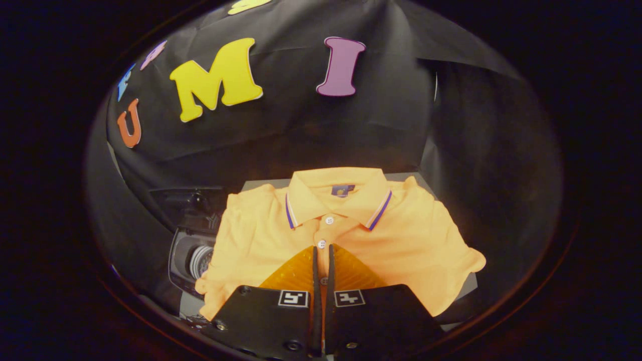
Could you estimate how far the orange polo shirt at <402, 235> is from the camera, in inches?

about 7.7 inches

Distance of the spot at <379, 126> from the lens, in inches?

about 22.4 inches

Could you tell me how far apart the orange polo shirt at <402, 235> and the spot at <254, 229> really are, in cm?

about 21.8 centimeters

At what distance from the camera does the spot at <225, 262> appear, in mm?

about 166 millimeters

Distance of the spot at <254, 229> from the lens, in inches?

about 8.8 inches

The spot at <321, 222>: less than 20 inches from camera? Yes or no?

yes

